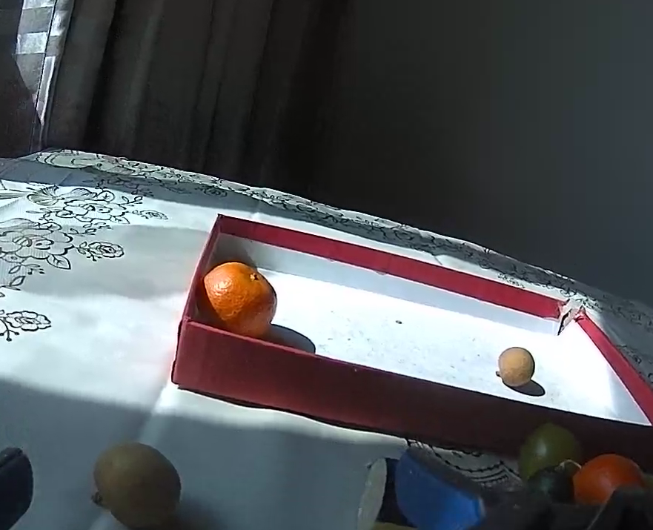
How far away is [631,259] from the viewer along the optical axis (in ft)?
4.206

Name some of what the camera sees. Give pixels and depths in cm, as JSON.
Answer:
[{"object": "small tan fruit", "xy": [516, 363], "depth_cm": 34.3}, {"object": "red tray", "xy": [416, 402], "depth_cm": 25.2}, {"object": "kiwi", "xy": [136, 484], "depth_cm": 15.4}, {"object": "orange", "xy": [240, 299], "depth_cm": 27.9}]

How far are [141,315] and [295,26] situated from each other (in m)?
1.063

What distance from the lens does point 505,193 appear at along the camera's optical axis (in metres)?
1.336

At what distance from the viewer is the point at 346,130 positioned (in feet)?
4.575

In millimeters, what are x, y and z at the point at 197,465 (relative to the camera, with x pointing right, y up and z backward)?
(-49, -78, -200)

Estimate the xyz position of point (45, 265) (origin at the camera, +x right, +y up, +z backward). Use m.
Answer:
(-0.177, 0.003, -0.319)

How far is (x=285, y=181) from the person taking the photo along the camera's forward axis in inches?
55.06

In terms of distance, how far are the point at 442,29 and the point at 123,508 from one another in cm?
136.8

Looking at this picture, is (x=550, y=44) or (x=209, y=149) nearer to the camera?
(x=209, y=149)

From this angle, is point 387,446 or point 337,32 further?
point 337,32

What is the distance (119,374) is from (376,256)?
0.779ft

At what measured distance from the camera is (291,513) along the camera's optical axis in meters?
0.191

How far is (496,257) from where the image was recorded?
706 millimetres

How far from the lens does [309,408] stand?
0.250 m

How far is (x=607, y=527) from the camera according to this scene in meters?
0.079

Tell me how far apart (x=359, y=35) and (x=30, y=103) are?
92.2cm

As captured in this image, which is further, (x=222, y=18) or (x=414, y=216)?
(x=414, y=216)
